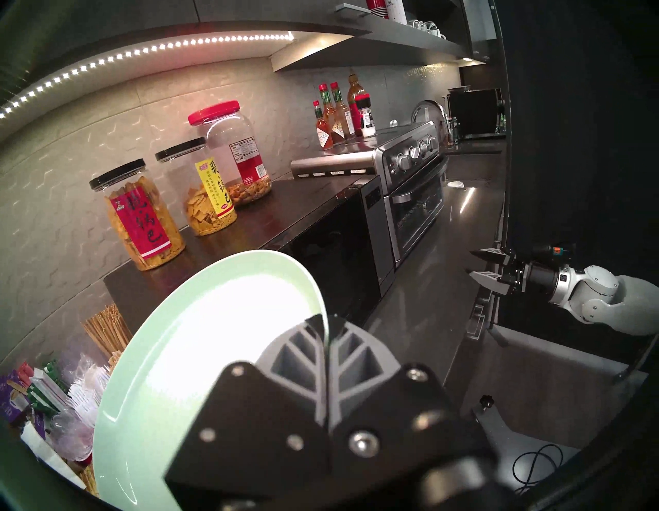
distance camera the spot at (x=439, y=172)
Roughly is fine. Its depth is about 27 in.
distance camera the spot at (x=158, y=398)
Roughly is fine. Its depth is about 6 in.
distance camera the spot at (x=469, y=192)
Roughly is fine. Its depth is about 42 in.
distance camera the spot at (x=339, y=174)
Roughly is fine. Its depth is about 25 in.
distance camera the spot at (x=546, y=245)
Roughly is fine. Its depth is about 16 in.
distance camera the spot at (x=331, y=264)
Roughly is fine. Its depth is about 18 in.
